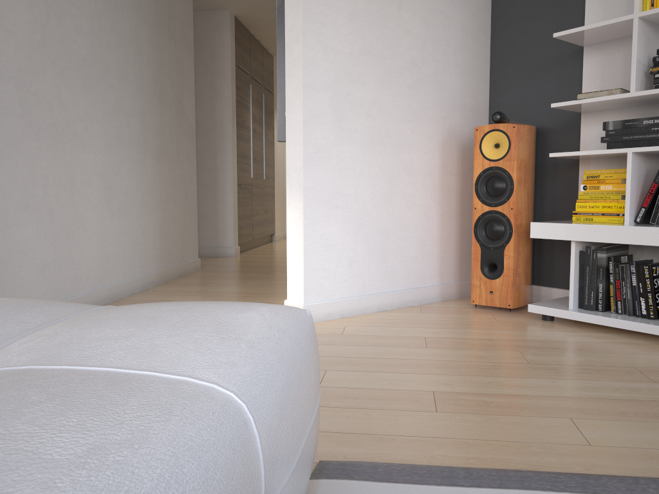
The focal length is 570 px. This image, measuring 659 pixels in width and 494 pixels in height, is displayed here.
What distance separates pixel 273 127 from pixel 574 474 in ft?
22.6

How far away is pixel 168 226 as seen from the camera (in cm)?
429

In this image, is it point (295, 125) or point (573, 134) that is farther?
point (573, 134)

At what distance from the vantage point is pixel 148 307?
3.29 ft

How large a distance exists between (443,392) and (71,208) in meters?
2.20

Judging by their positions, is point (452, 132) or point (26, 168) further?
point (452, 132)

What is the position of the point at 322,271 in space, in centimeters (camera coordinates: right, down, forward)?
(-4, 12, 289)

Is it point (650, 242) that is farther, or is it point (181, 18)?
point (181, 18)

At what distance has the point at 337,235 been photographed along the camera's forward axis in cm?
293

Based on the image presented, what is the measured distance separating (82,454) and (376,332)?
2.25 metres

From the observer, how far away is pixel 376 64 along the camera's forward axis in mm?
3012

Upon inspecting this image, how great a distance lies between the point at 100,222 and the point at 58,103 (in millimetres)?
722

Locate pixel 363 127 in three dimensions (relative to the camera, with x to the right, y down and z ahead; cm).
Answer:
(18, -63, 299)

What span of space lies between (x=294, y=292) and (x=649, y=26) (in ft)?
6.86

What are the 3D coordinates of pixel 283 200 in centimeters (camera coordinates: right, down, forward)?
(-68, -69, 838)

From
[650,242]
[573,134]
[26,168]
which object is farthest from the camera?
[573,134]

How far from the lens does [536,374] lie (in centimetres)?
202

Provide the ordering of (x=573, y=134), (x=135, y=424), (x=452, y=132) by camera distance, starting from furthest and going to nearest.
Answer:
(x=452, y=132) > (x=573, y=134) > (x=135, y=424)

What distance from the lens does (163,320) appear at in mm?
905

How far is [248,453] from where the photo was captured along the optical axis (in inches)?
25.0

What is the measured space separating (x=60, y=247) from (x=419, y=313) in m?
1.91

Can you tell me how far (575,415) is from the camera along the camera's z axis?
1.65 m

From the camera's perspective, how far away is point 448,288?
3464mm
